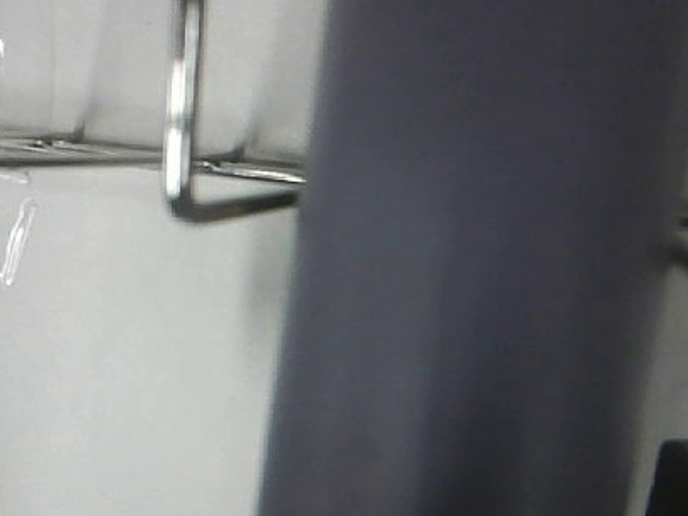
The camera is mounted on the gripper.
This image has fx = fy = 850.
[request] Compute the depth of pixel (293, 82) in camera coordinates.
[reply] 6.4 inches
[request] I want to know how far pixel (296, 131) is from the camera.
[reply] 6.5 inches
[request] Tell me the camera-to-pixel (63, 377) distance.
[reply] 7.5 inches
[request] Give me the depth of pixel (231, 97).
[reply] 6.6 inches
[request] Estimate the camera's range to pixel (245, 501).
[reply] 7.3 inches
